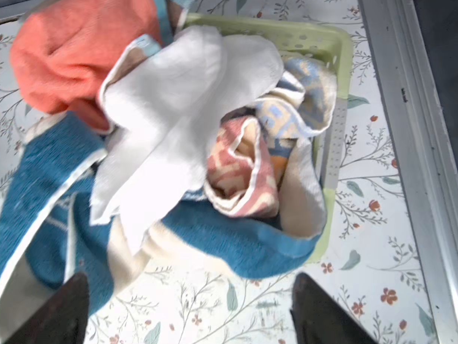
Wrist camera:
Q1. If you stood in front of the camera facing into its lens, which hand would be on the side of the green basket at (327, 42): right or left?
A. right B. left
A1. B. left

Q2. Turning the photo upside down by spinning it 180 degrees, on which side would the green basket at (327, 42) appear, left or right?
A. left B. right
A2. A. left

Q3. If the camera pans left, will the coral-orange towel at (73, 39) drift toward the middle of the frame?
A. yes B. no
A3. A. yes

